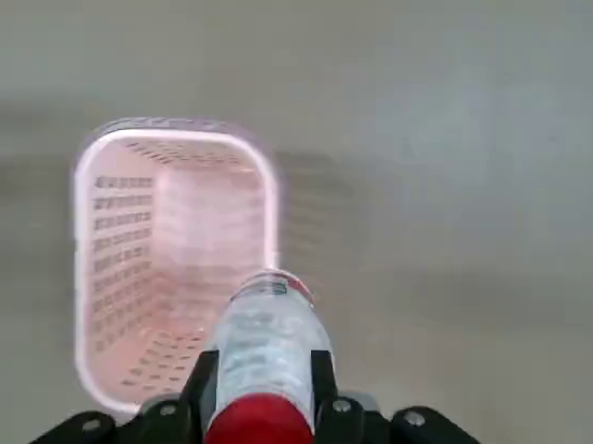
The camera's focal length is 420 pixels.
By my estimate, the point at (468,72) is 542 millimetres from the camera.
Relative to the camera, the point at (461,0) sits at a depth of 534 millimetres.
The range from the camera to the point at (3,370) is 594 millimetres.
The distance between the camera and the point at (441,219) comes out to 560 millimetres.
